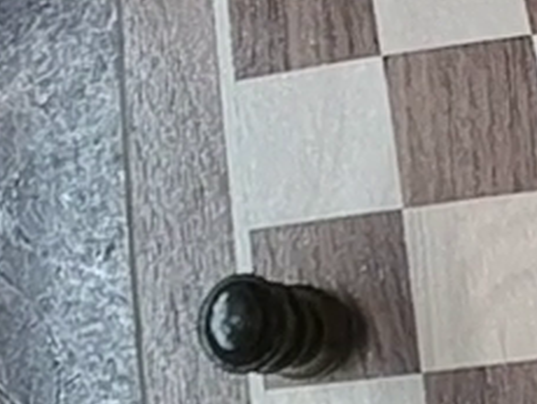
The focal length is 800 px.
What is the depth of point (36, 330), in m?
0.19
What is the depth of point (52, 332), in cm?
19.0
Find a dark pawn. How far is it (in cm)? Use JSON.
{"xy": [267, 328], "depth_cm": 10.5}
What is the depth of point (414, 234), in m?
0.15
